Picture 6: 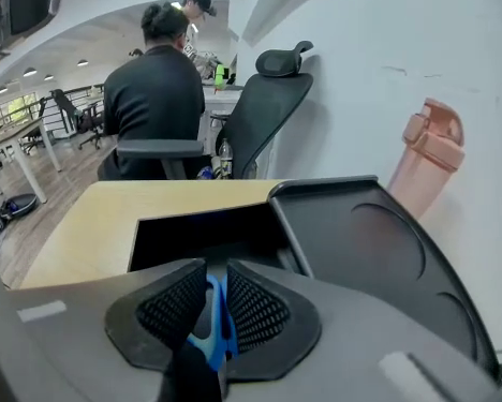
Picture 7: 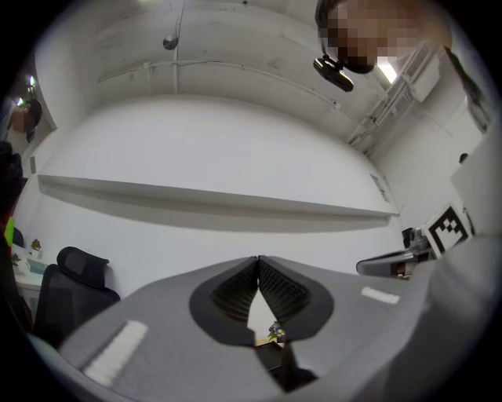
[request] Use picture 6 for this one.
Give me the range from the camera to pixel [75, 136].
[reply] 169.9 centimetres
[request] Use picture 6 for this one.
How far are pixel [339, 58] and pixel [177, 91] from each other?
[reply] 56.5 centimetres
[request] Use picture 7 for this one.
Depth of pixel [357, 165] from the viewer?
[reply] 133.2 centimetres
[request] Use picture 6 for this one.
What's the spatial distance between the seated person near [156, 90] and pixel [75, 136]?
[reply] 315.7 centimetres
